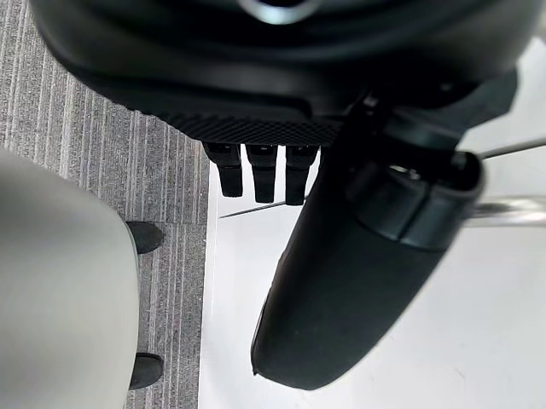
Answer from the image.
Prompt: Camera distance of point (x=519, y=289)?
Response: 9 centimetres

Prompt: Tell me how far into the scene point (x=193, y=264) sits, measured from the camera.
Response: 60 centimetres

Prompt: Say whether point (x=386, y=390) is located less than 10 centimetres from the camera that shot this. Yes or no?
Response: No

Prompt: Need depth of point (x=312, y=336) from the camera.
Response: 6 centimetres

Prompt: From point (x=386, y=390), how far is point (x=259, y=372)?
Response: 9 centimetres

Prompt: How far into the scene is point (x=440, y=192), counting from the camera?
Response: 4 centimetres

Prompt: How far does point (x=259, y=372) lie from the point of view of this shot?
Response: 8 centimetres

